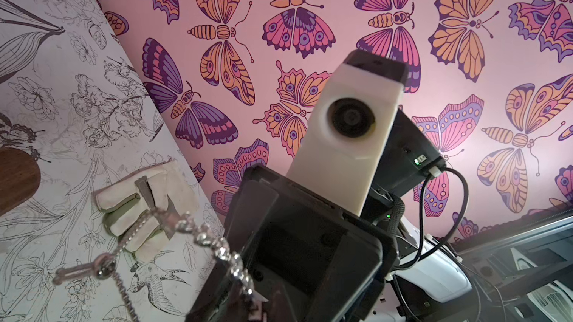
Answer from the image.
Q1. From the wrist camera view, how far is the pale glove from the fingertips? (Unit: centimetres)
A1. Around 39.9 centimetres

